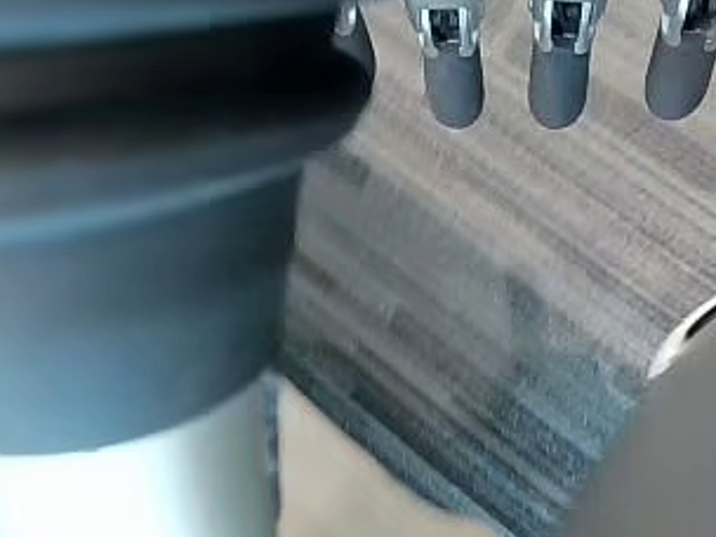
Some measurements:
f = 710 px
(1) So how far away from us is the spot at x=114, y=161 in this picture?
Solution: Roughly 5.4 cm from the viewpoint.
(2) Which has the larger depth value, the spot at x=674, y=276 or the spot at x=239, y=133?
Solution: I'd go with the spot at x=674, y=276.
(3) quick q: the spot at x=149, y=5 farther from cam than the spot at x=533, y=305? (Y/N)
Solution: N
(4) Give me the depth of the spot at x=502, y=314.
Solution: About 63.0 cm from the camera.
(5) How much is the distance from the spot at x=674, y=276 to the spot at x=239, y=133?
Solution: roughly 56.2 cm
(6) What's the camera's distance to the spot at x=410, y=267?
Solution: Somewhere near 66.9 cm.
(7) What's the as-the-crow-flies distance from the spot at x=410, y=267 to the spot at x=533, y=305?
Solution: That's roughly 12.2 cm.
